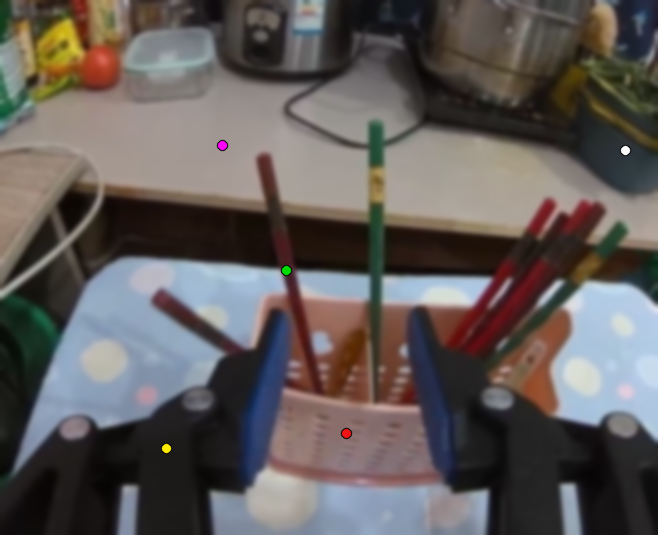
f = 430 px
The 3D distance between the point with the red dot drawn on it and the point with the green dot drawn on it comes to 95 mm.
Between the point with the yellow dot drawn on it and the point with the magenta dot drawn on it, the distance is 500 mm.
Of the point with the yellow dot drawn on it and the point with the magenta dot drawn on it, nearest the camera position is the point with the yellow dot drawn on it.
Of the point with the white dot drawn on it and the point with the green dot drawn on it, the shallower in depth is the point with the green dot drawn on it.
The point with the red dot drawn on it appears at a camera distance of 221 mm.
